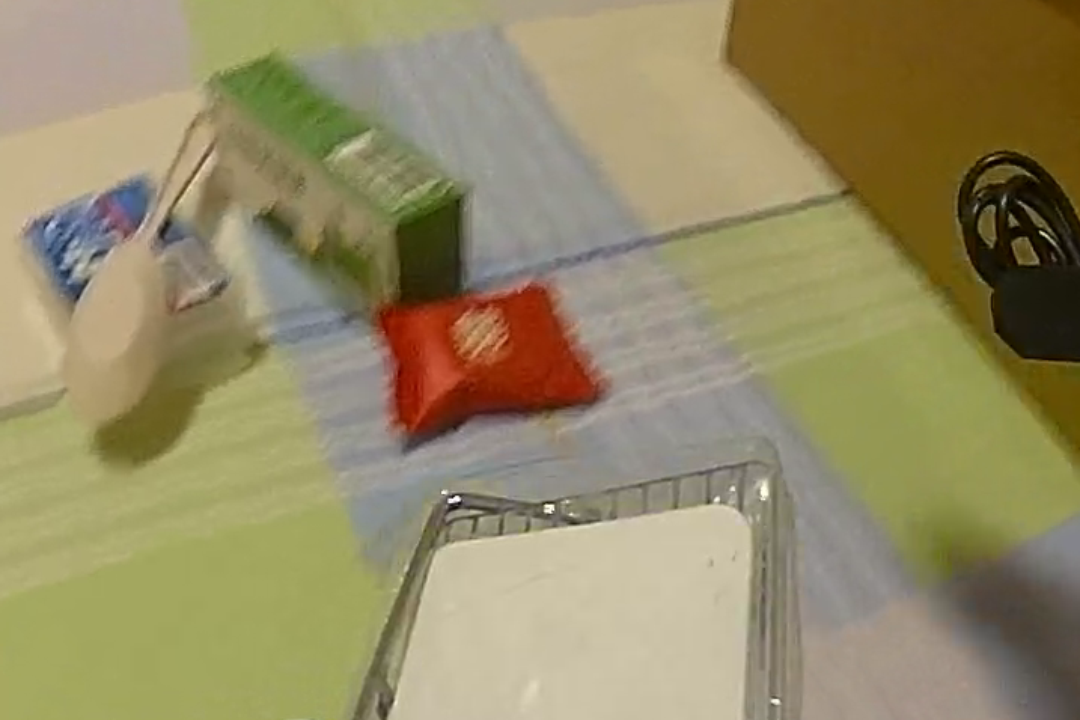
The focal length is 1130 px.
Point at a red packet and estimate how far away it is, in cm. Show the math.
Location: (485, 365)
Edges: (390, 376), (572, 335)
Apparent size = √((572 - 390)² + (376 - 335)²) = 187 px
Real size ≈ 6.2 cm
Depth = focal length · real size / apparent size = 1130 · 6.2 / 187 = 37.5 cm
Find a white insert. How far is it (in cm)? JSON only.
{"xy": [582, 719], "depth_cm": 14.3}
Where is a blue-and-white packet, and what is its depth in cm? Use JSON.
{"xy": [82, 244], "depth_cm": 35.3}
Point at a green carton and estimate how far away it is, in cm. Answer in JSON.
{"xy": [338, 180], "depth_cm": 34.4}
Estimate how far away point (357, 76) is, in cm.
48.5
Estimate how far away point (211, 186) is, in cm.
42.7
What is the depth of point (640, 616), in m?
0.151
